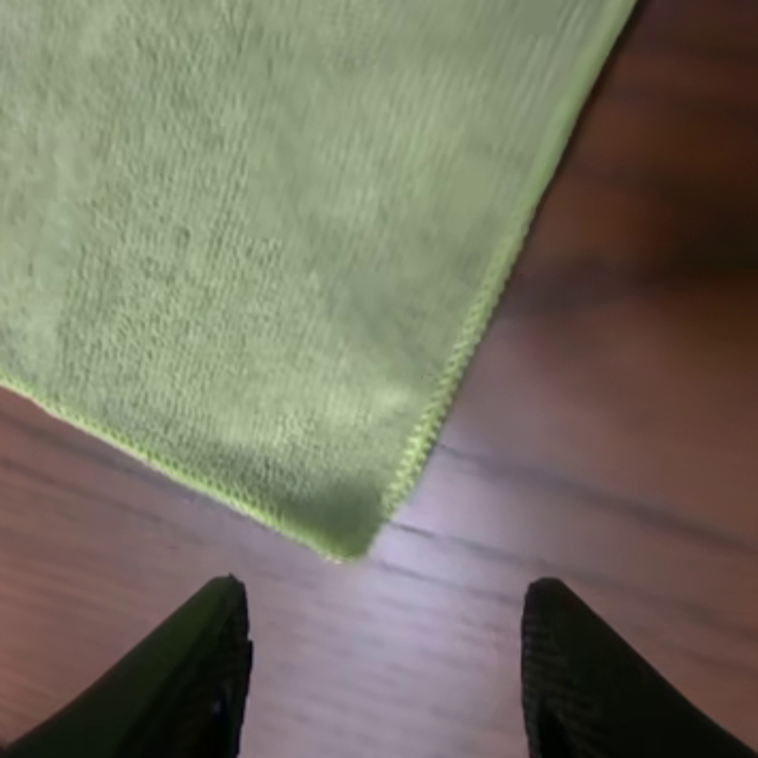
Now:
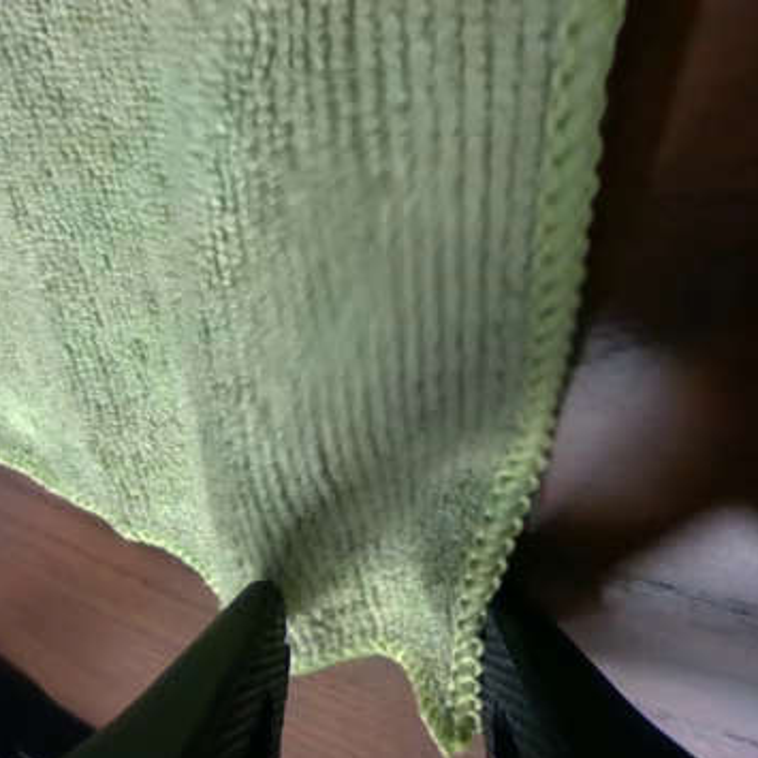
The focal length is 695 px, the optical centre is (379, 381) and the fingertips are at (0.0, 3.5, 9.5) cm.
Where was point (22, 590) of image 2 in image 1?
out of view
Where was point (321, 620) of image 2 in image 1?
[242, 493]
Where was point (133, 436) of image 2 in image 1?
[104, 327]
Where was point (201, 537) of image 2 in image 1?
[130, 414]
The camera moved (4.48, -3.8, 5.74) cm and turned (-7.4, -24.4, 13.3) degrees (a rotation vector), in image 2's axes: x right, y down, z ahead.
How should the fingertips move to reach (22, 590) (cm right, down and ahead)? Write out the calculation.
Same point in image 1: out of view, so can't triangulate
Depth ~ 23.0 cm
Right of the camera = (x - centre x) * depth / focal length = (22 - 379) * 23.0 / 695 = -11.8 cm
Down from the camera = (y - centre y) * depth / focal length = (590 - 381) * 23.0 / 695 = 6.9 cm
From the fingertips = (right, down, depth) - fingertips = (-11.8, 6.9, 23.0) - (0.0, 3.5, 9.5) = (-11.8, 3.4, 13.5) cm
Between the fingers? no
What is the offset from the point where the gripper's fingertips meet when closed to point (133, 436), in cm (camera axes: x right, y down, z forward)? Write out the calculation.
Same point in image 1: (104, 327)
Lens distortion: small
Corrected for the turn = (104, 327) rotated by (7.4, 24.4, -13.3) degrees = (395, 270)
Disparity in x = 395 - 133 = 262 px
Pixels from centre = 395 - 379 = 16 px
Depth = (focal length * move right - pixels from centre * move ahead) / disparity = (695 * 4.48 - 16 * 5.74) / 262 = (3113.6 - 91.84) / 262 = 3021.76 / 262 = 11.5 cm
Right of the camera = (x - centre x) * depth / focal length = (133 - 379) * 11.5 / 695 = -4.1 cm
Down from the camera = (y - centre y) * depth / focal length = (436 - 381) * 11.5 / 695 = 0.9 cm
From the fingertips = (right, down, depth) - fingertips = (-4.1, 0.9, 11.5) - (0.0, 3.5, 9.5) = (-4.1, -2.6, 2.0) cm
Between the fingers? no
